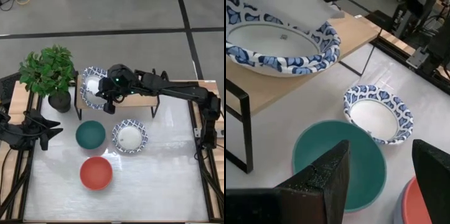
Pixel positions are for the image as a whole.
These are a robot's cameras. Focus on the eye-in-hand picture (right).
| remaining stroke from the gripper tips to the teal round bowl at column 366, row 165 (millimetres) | 203 |
